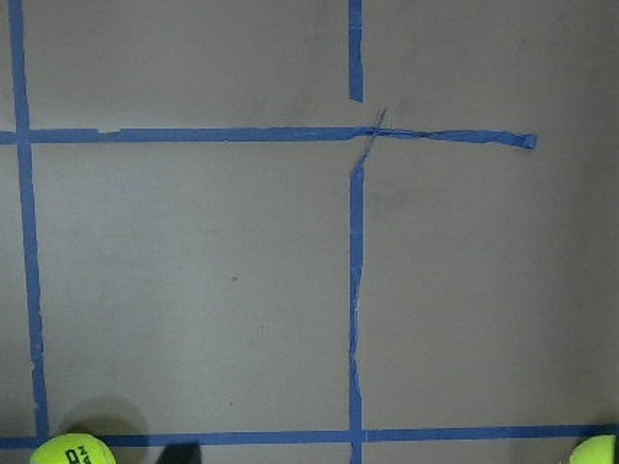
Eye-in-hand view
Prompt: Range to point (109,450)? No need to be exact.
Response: Point (109,450) sits about 21 inches away.

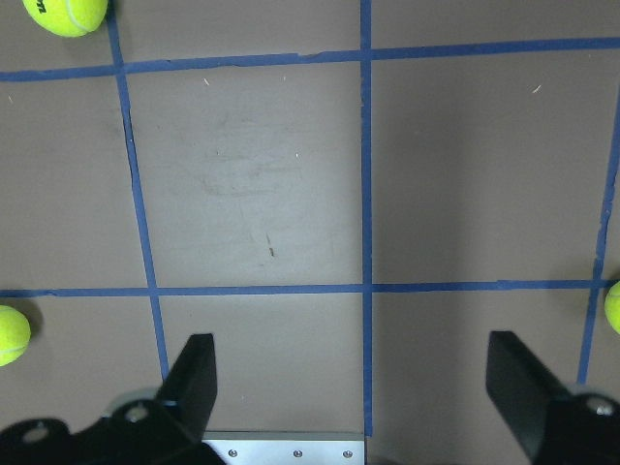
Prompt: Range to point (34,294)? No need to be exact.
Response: Point (34,294) sits about 20 inches away.

